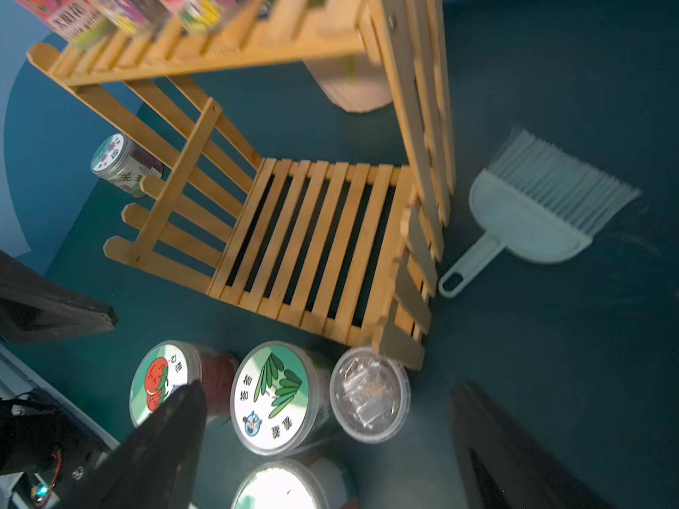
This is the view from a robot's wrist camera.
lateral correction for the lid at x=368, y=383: Right.
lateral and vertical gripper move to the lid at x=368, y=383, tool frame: Right 0.041 meters / down 0.155 meters.
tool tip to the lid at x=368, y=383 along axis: 0.130 meters.
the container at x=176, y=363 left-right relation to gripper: Left.
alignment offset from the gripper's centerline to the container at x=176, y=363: Left 0.155 meters / down 0.186 meters.
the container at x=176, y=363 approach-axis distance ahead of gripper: 0.175 meters.
